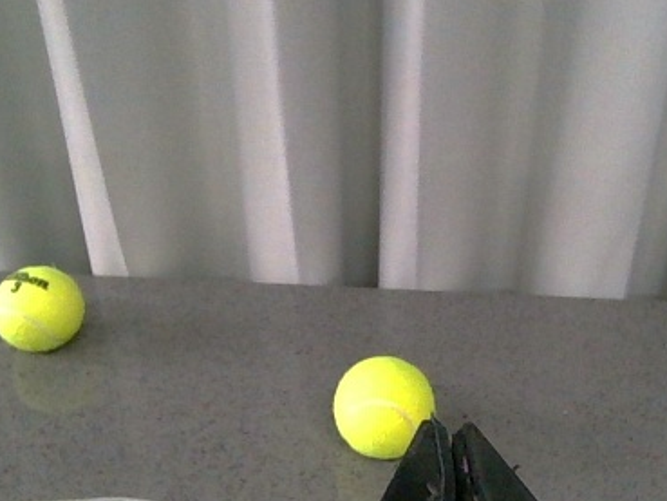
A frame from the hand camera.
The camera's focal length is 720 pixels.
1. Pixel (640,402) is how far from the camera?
53.5 cm
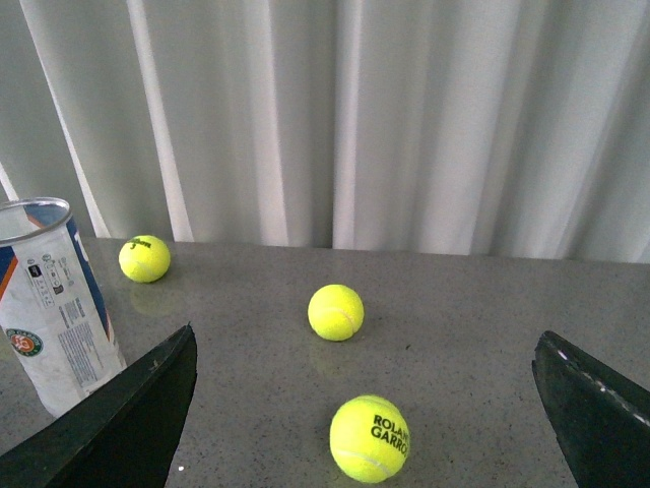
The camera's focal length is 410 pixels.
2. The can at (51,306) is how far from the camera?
31.7 cm
